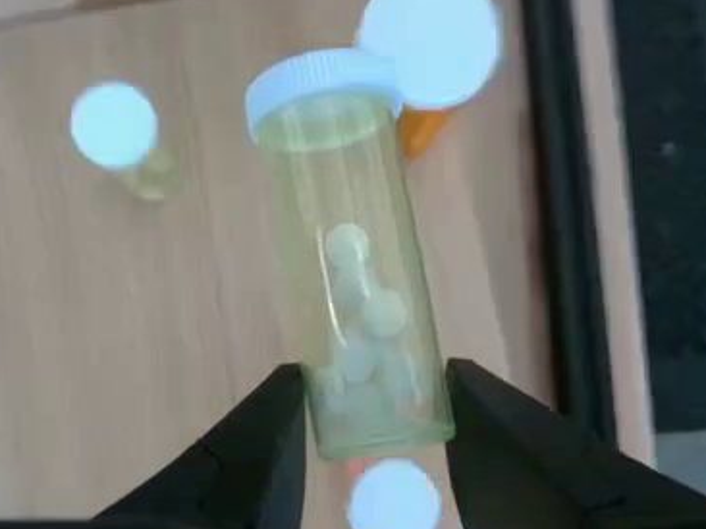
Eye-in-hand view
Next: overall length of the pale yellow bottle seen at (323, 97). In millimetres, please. 64 millimetres
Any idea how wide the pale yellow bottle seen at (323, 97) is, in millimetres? 23 millimetres
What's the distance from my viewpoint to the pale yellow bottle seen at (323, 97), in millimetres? 101 millimetres
